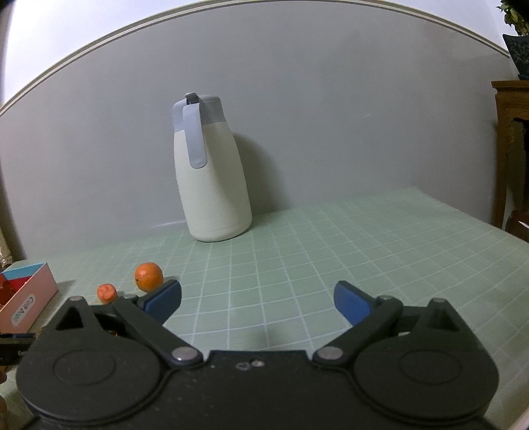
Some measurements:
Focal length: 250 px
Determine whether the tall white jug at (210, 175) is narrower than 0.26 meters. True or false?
True

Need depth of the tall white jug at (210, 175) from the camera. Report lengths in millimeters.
About 405 millimeters

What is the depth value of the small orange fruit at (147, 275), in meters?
About 0.295 meters

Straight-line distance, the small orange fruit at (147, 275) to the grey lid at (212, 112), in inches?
About 11.2 inches

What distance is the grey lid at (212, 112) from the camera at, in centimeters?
About 39.1 centimeters

